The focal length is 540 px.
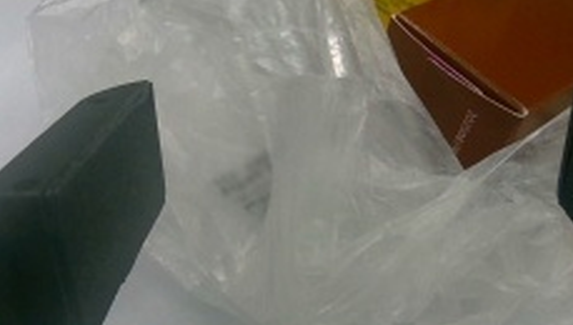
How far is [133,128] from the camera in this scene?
9.2 centimetres

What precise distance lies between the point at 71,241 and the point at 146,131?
2.8cm

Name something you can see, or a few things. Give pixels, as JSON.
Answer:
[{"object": "plastic bag", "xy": [299, 208]}]

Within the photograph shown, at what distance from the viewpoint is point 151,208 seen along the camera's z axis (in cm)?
10.1

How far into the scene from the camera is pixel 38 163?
0.077 m

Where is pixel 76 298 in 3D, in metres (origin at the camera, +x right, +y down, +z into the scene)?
(-0.028, 0.018, 0.076)

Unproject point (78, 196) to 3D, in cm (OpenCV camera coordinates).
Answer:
(-2.8, 0.4, 7.6)

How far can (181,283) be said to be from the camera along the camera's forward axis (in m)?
0.153

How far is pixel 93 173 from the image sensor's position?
80 mm

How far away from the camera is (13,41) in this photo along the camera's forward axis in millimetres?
218

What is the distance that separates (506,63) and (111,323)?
125 mm

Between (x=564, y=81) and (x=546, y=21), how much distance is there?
1.09 inches

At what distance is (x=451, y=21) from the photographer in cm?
15.2

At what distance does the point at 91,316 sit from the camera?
0.265 ft
